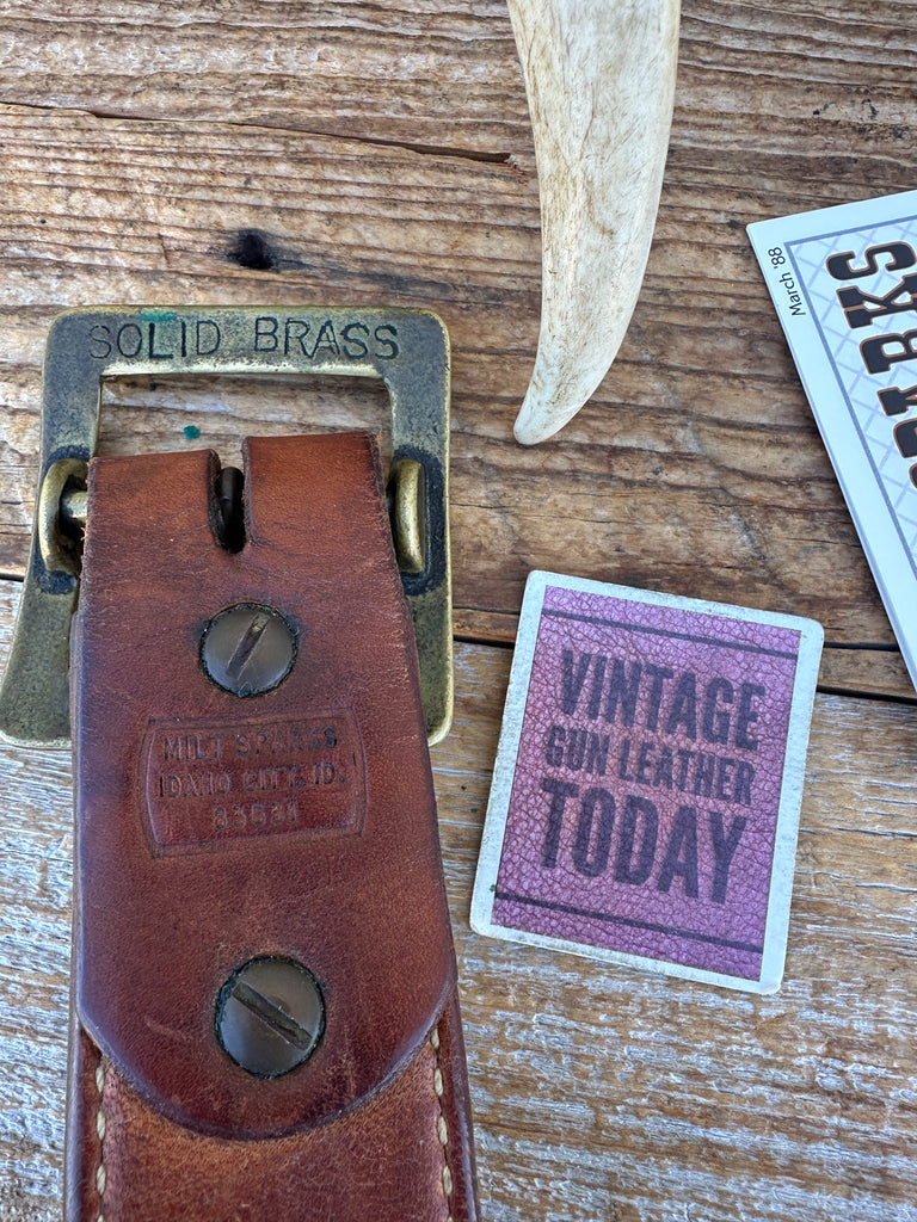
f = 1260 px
Depth to the slotted screw seen at (270, 1016), please.
A) 24.5 cm
B) 12.5 cm
B) 12.5 cm
Farther one, point (481, 304) or point (368, 621)?
A) point (368, 621)
B) point (481, 304)
B) point (481, 304)
Along the viewing direction, how far away is point (503, 939)?
A) 15.4 cm
B) 7.4 cm
C) 32.4 cm
A) 15.4 cm
